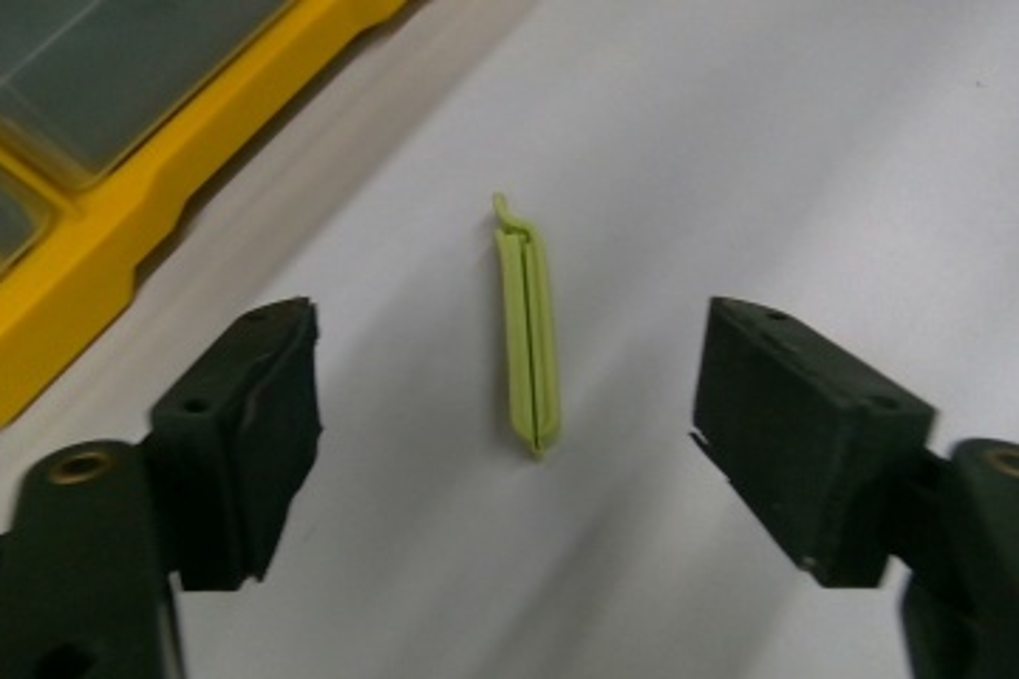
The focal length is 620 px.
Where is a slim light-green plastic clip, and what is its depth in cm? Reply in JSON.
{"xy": [527, 332], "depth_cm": 14.5}
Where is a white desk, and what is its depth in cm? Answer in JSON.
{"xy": [785, 157], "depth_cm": 15.9}
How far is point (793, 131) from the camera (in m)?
0.161
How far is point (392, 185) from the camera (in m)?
0.180
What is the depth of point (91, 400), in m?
0.172
